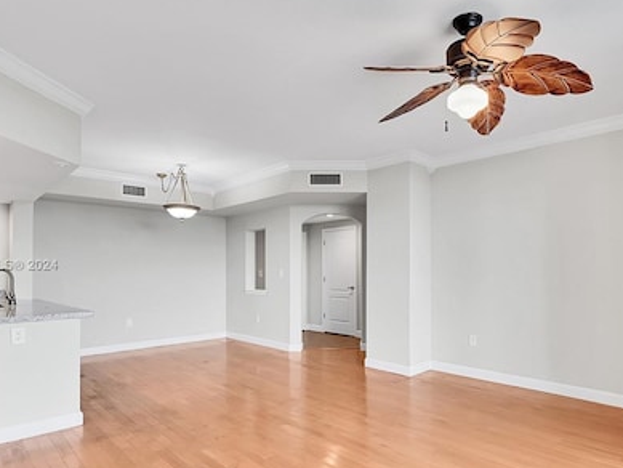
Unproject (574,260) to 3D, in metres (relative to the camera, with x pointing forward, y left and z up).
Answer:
(3.69, -2.56, -0.26)

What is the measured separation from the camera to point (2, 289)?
579cm

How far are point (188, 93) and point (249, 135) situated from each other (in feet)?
3.33

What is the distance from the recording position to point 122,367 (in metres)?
5.57

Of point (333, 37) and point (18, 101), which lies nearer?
point (333, 37)

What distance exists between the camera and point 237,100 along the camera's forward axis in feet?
11.6

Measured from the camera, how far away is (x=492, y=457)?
100 inches

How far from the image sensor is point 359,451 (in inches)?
109

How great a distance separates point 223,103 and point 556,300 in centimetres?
358

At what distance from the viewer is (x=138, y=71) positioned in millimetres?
3119

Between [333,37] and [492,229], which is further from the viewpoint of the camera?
[492,229]

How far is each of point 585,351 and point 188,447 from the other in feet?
11.6

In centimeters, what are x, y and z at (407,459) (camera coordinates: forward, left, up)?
(260, -65, -152)

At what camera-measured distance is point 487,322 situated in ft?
14.2

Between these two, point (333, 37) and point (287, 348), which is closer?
point (333, 37)

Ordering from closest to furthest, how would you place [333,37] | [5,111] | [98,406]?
1. [333,37]
2. [5,111]
3. [98,406]

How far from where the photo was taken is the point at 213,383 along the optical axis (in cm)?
466

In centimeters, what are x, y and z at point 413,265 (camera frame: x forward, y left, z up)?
(476, -124, -38)

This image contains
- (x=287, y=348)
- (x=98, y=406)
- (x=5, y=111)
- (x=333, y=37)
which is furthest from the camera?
(x=287, y=348)

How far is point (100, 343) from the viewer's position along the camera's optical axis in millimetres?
6524

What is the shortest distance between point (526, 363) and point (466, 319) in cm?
80

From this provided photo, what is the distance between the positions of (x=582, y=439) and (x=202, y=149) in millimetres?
4639

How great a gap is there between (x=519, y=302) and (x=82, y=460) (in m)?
3.99
